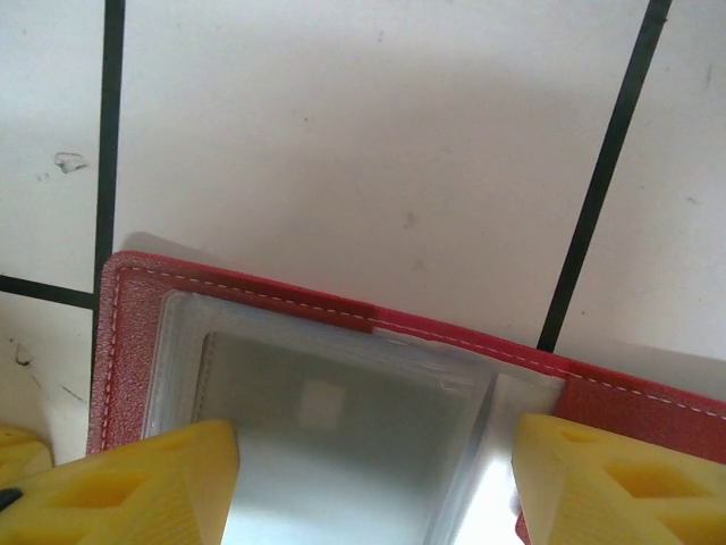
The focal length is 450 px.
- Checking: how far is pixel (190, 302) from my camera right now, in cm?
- 9.5 centimetres
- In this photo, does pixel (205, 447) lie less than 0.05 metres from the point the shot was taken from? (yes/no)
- no
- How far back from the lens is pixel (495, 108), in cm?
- 8.6 centimetres
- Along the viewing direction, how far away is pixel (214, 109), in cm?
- 8.9 centimetres
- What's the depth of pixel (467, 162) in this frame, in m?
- 0.089 metres
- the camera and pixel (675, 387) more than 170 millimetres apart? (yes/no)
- no
